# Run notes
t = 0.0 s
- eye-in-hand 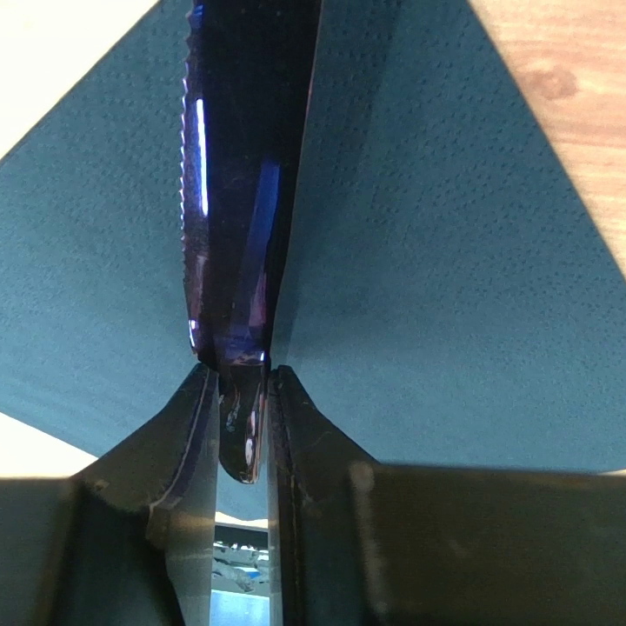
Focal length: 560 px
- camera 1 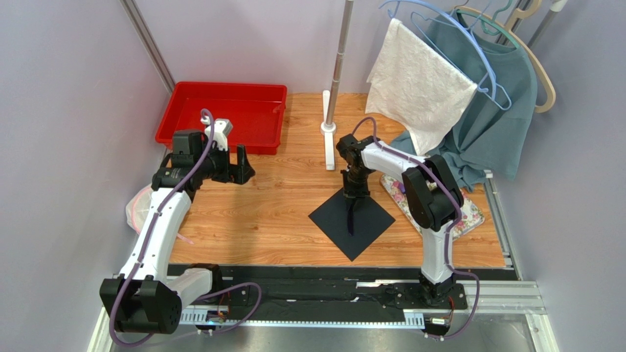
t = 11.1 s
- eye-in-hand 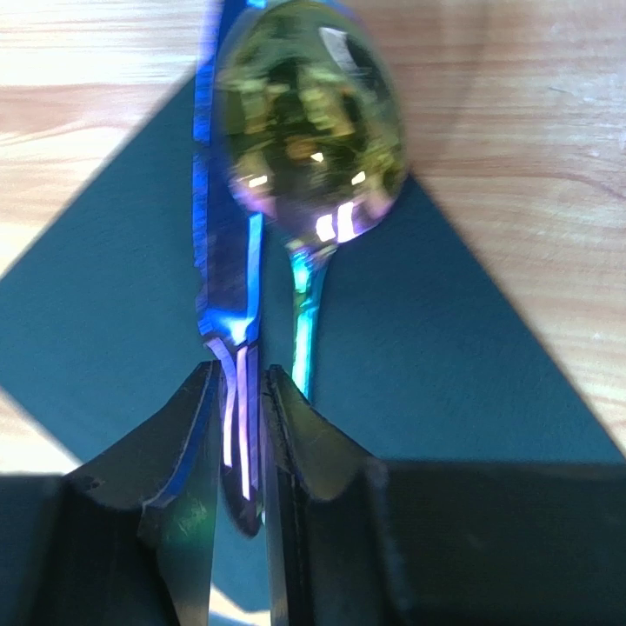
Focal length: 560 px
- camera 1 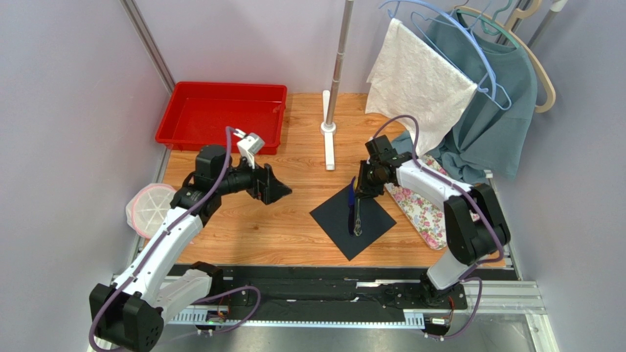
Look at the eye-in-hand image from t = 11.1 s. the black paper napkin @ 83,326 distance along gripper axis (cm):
5
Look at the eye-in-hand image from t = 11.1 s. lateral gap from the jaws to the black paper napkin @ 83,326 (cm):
6 to the left
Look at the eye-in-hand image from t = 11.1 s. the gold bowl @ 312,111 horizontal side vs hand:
right
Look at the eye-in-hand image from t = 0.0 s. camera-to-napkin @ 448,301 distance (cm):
13
